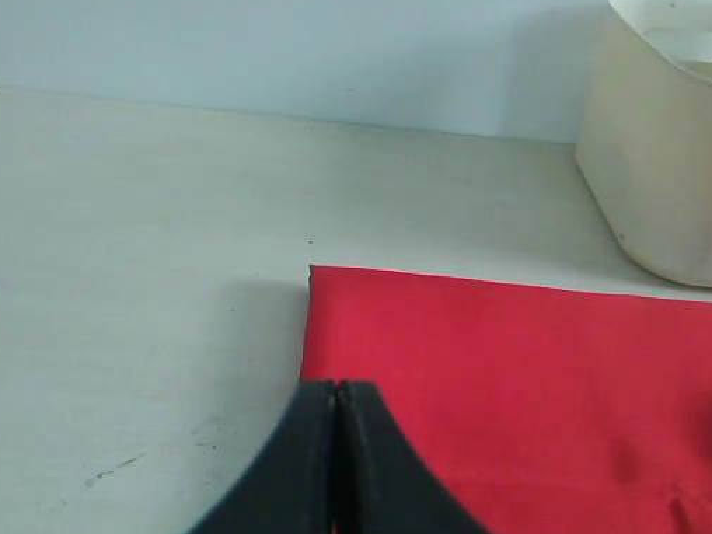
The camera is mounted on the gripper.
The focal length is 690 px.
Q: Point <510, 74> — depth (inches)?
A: 25.6
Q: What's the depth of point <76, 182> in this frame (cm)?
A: 53.2
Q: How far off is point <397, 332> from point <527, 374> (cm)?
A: 7.4
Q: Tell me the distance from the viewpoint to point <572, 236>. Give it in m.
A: 0.539
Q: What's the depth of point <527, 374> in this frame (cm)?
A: 38.2
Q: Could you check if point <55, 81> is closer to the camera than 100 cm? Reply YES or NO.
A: YES
